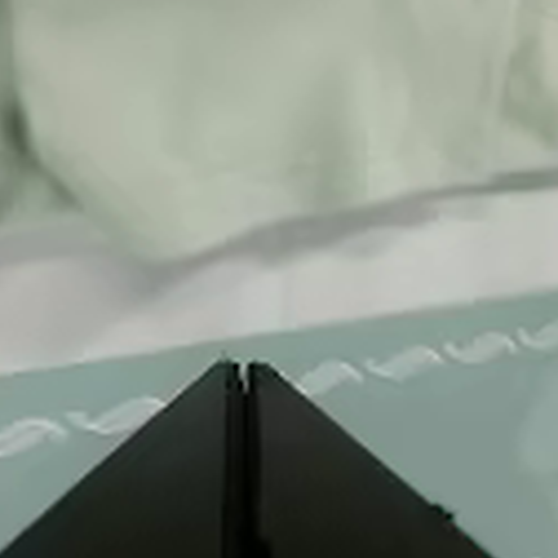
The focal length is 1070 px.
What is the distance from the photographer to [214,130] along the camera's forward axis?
32.8 centimetres

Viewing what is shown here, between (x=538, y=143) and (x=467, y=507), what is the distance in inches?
5.38

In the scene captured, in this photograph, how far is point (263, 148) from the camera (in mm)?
338

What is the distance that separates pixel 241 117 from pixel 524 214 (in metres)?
0.124

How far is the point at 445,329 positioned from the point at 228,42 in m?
0.130

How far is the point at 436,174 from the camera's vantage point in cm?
37.4

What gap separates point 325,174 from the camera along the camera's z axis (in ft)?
1.150

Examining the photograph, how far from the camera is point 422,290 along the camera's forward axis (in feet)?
1.229

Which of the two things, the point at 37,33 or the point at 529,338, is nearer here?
the point at 37,33

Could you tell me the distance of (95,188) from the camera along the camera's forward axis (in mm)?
310

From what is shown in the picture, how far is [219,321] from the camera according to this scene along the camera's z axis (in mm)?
334

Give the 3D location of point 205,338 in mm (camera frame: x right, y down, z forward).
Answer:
(-23, 19, 332)

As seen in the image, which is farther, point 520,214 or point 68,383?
point 520,214

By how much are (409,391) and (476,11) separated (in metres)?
0.138

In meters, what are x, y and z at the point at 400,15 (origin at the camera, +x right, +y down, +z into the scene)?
(0.042, -0.090, 0.362)

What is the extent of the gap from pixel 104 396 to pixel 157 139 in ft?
0.257

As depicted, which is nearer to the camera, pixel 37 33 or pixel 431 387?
pixel 37 33

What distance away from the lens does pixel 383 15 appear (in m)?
0.358

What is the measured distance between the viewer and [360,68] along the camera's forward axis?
0.355 metres

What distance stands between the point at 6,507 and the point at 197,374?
6.9 centimetres

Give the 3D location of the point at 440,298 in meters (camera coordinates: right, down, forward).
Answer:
(0.057, 0.007, 0.379)
